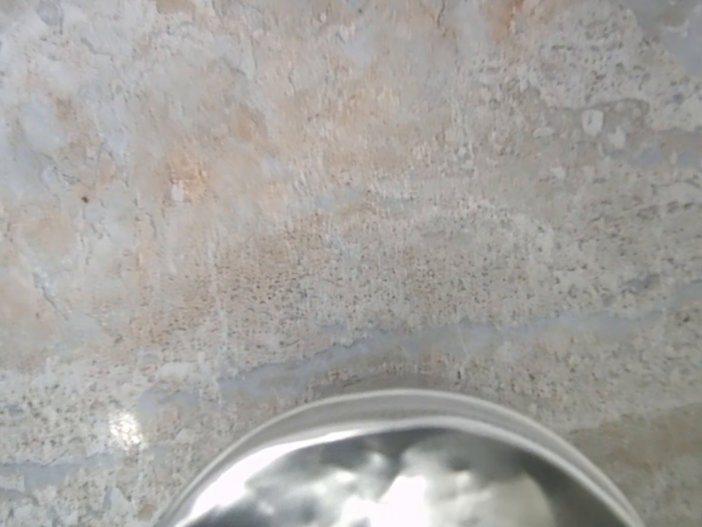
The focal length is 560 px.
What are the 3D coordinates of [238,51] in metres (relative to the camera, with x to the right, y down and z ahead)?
(-0.028, -0.050, 0.152)

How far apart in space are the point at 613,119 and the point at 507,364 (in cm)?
6.6

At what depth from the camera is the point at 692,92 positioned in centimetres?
14.1

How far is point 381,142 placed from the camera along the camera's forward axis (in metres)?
0.15

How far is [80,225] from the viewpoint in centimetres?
15.0

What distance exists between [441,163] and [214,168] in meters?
0.06

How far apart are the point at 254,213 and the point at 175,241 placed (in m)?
0.02

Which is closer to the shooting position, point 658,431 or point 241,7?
point 658,431

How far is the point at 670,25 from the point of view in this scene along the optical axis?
14.4cm

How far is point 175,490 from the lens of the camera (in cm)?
13.8

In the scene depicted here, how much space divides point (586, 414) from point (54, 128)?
0.15 meters

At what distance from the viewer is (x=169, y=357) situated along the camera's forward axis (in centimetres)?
14.3

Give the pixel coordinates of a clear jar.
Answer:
(399, 510)

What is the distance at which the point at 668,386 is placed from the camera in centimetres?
13.1

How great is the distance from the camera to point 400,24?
150 mm

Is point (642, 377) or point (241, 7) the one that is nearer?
point (642, 377)

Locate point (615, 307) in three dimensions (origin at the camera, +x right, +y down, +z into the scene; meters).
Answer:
(0.068, 0.011, 0.135)
